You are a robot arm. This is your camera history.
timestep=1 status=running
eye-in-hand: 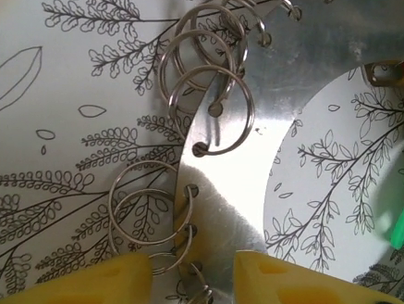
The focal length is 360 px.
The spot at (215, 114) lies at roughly 10.7 cm from the camera.
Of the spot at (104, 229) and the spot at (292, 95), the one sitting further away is the spot at (292, 95).
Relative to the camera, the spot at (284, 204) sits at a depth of 12.4 cm.
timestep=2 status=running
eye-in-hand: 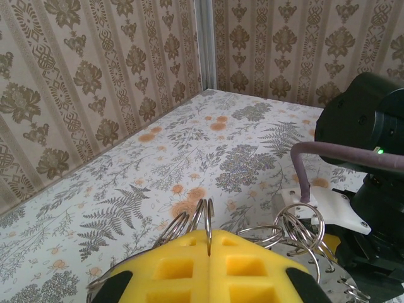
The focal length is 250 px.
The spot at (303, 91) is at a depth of 72.9 cm.
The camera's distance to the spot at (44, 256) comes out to 35.7 cm.
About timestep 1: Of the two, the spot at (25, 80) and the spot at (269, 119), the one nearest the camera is the spot at (25, 80).
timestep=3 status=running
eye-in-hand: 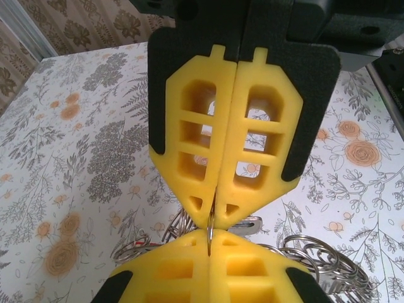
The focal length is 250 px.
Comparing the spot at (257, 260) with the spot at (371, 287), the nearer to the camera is the spot at (257, 260).
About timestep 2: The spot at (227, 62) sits 82.4 cm from the camera.
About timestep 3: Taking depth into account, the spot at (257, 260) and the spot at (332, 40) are 8.6 cm apart.
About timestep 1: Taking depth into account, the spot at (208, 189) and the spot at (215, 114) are 2.3 cm apart.
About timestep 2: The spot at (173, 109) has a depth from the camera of 74.7 cm.
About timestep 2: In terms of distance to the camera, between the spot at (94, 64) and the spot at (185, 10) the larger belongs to the spot at (185, 10).
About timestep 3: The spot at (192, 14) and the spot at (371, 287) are 27.2 cm apart.
